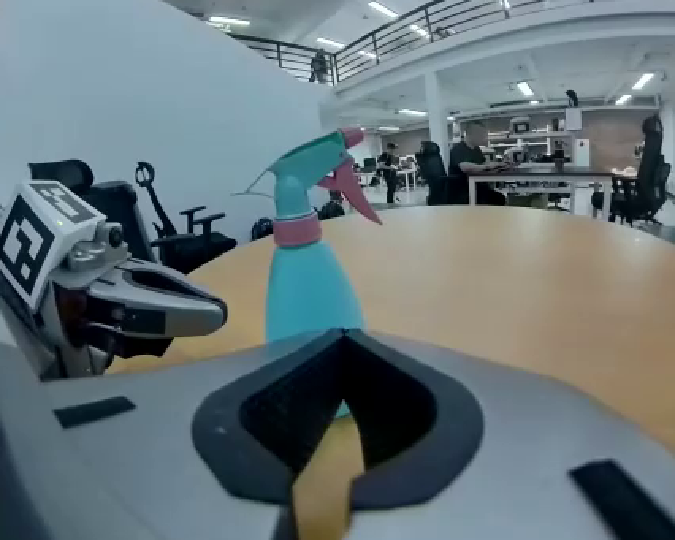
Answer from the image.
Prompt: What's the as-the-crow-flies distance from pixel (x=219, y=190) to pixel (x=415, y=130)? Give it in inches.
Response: 156.5

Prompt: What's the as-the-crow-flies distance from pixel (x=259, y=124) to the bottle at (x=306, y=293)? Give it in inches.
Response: 114.4

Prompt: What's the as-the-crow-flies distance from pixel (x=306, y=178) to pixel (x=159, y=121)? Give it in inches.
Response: 98.3

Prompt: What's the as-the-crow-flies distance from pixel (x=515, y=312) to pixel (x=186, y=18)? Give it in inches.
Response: 133.8

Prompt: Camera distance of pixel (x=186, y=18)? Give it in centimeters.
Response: 136.8

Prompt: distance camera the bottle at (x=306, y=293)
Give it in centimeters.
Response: 14.7

